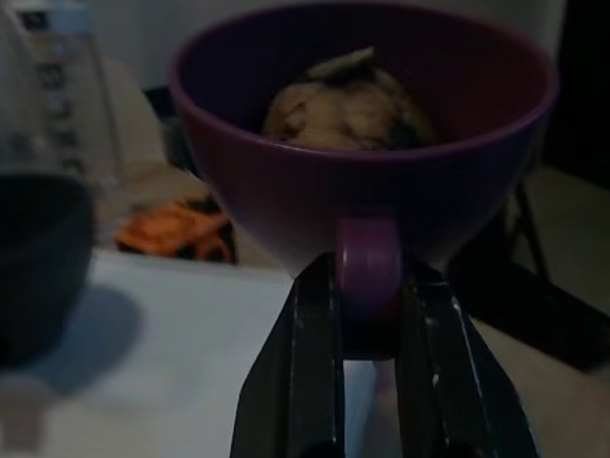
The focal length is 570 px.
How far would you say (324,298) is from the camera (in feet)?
0.289

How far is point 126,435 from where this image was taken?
0.213 m

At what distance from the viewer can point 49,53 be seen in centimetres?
45.2

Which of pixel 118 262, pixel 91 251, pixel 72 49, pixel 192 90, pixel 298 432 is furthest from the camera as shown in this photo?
pixel 72 49

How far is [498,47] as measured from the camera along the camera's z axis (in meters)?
0.152

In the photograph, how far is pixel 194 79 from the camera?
153mm

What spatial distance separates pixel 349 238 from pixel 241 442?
0.041 m

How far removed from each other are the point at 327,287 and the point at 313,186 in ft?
0.070

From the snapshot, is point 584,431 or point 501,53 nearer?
point 501,53

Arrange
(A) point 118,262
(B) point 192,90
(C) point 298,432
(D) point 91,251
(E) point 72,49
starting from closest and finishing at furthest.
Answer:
(C) point 298,432
(B) point 192,90
(D) point 91,251
(A) point 118,262
(E) point 72,49

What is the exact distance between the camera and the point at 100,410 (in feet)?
0.732

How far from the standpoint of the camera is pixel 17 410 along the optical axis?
0.737 ft

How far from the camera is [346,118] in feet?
0.488

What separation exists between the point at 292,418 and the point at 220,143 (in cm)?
6.2

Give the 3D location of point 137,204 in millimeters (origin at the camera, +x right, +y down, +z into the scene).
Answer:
(-161, -24, 553)

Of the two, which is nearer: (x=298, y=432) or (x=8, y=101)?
(x=298, y=432)

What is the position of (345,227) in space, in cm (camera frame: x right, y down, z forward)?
(0.7, 0.0, 10.2)

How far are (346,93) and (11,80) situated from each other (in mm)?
323

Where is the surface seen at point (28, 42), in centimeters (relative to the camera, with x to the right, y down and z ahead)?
(-21.1, -14.3, 43.8)

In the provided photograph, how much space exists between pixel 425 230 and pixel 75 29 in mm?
430

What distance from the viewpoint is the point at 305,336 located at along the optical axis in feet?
0.260

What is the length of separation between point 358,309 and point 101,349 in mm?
192

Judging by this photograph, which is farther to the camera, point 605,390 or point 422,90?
point 605,390
